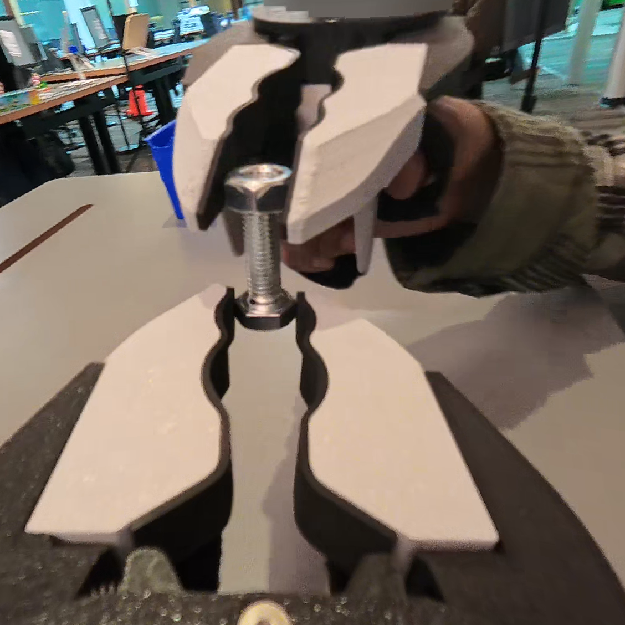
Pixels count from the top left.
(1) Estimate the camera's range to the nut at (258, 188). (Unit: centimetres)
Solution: Close to 10.8 centimetres.
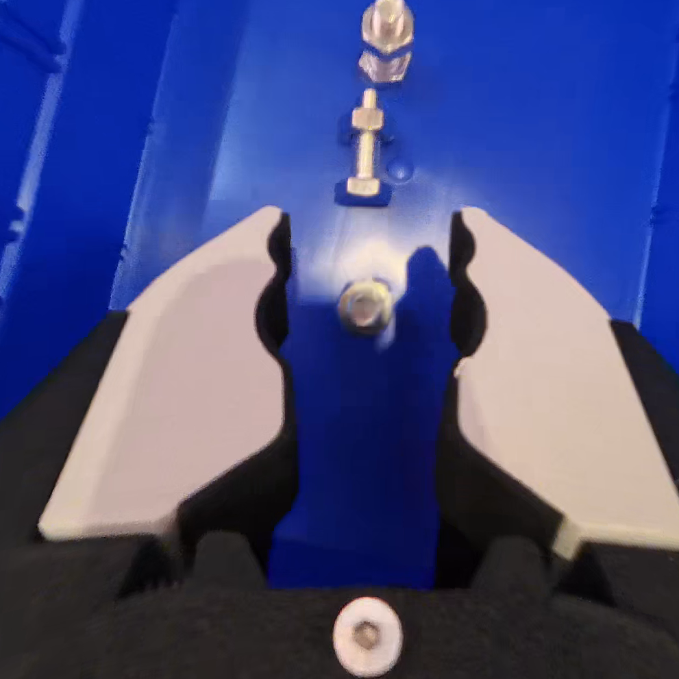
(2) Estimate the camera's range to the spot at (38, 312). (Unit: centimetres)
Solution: Close to 16.3 centimetres.
